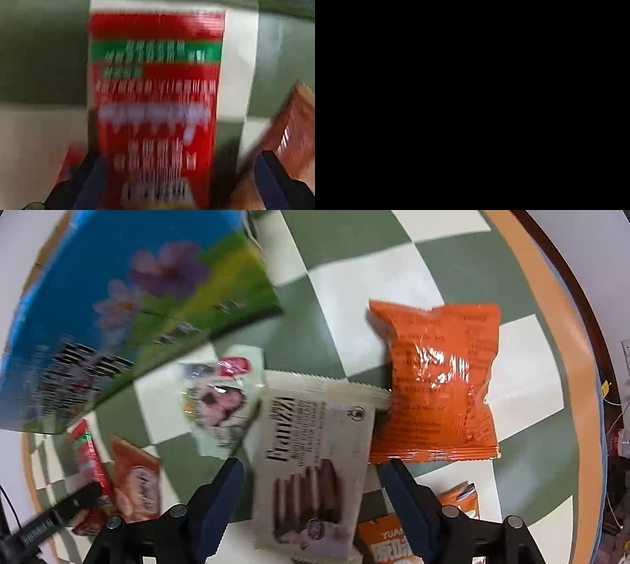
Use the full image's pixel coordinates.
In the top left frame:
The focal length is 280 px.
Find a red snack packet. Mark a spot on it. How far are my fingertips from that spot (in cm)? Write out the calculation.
Where the fingertips would meet: pixel (178, 157), depth ≈ 13.1 cm
Red snack packet: pixel (155, 127), depth ≈ 11.7 cm
Ahead = object depth - fingertip depth = 11.7 - 13.1 = -1.4 cm
Right of the fingertips ≈ -1.0 cm
Down from the fingertips ≈ -1.6 cm
Distance = √(ahead² + right² + down²) = √((-1.4)² + (-1.0)² + (-1.6)²) = 2.3 cm
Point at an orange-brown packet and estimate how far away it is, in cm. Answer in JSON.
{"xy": [312, 150], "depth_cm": 12.7}
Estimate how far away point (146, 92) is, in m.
0.116
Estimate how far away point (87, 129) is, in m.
0.118
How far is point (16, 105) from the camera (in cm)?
11.4
